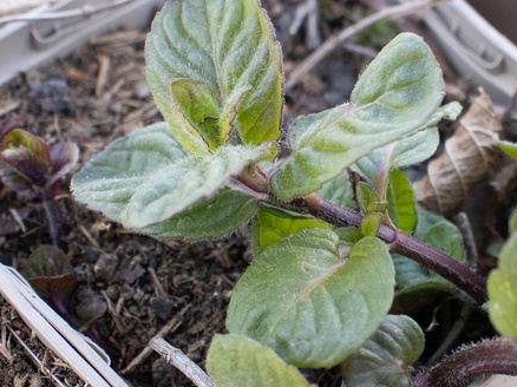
What's the grasp width for the reddish plant stem at [403, 246] (centimeters)?
0.3 centimeters
Distance of the reddish plant stem at [403, 246] from the lens (centimeters)?
16.3 centimeters
